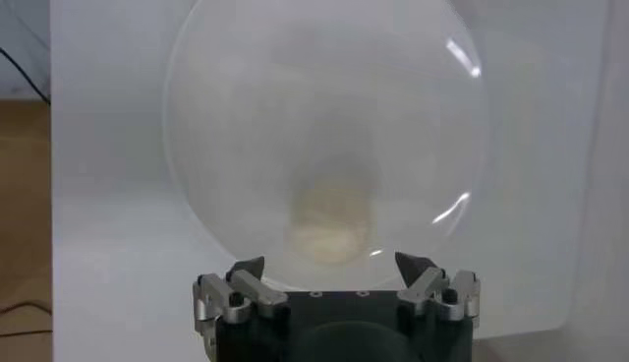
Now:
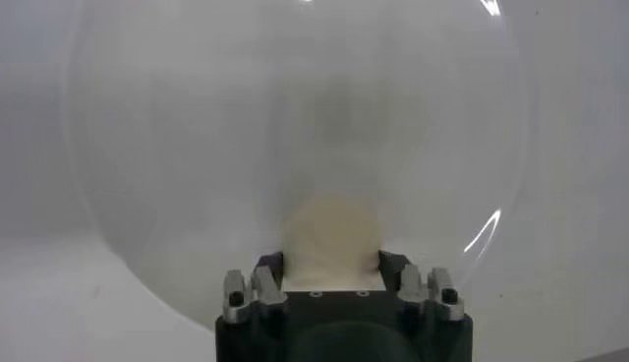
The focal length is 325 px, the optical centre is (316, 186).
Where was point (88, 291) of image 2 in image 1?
[152, 229]
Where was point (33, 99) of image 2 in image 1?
[135, 85]
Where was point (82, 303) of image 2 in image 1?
[146, 237]
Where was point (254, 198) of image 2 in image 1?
[280, 176]
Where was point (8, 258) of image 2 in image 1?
[101, 196]
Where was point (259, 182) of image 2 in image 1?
[286, 165]
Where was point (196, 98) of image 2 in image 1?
[248, 98]
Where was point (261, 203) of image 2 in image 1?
[285, 180]
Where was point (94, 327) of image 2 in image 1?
[153, 256]
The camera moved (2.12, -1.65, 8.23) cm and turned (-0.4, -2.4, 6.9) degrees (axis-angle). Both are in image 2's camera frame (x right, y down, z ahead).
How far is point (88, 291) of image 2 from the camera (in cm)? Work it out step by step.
In image 1: (152, 229)
Lens distortion: small
With the camera's turn undone = (152, 229) rotated by (0.4, 2.4, -6.9) degrees = (175, 244)
Parallax in x = 175 - 88 = 87 px
Pixels from centre = 175 - 316 = -141 px
Depth = (focal length * move right - pixels from centre * move ahead) / parallax = (325 * 2.12 - (-141) * 8.23) / 87 = (689 - (-1160.43)) / 87 = 1849.43 / 87 = 21.3 cm
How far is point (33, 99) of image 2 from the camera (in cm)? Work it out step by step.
In image 1: (135, 85)
Lens distortion: small
With the camera's turn undone = (135, 85) rotated by (0.4, 2.4, -6.9) degrees = (141, 106)
Parallax in x = 141 - 33 = 108 px
Pixels from centre = 141 - 316 = -175 px
Depth = (focal length * move right - pixels from centre * move ahead) / parallax = (325 * 2.12 - (-175) * 8.23) / 108 = (689 - (-1440.25)) / 108 = 2129.25 / 108 = 19.7 cm
